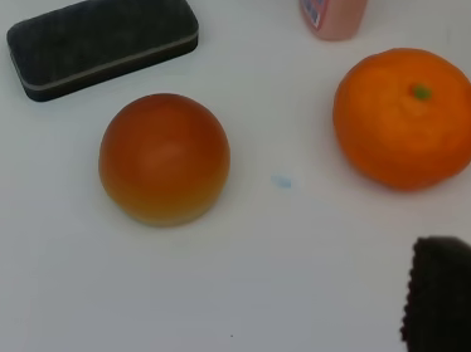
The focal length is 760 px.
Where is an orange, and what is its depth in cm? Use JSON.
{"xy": [408, 117], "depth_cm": 35.1}
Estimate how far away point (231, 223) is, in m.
0.368
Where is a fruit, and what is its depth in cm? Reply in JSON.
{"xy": [163, 157], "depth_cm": 33.8}
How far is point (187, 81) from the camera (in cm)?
42.3
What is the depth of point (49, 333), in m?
0.333
